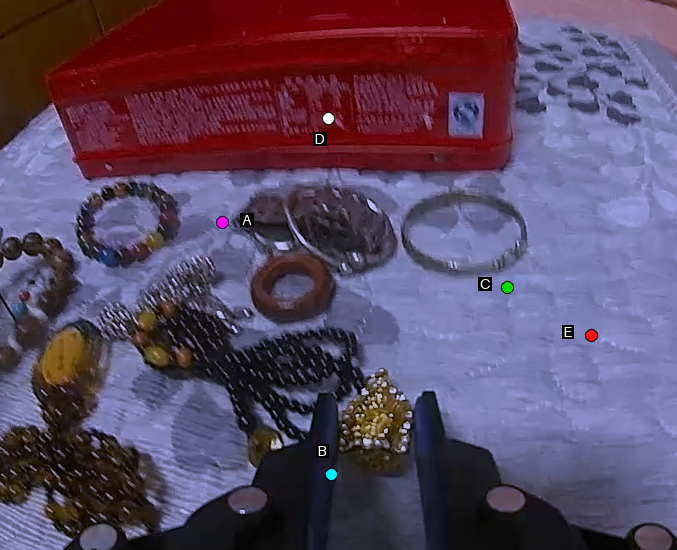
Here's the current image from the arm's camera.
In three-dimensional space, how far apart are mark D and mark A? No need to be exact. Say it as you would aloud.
Three inches.
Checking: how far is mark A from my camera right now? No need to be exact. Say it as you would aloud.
Eight inches.
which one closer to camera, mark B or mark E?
Mark B.
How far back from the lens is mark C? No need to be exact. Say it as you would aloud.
Seven inches.
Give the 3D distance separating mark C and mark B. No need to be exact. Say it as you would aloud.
Four inches.
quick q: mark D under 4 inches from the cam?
No.
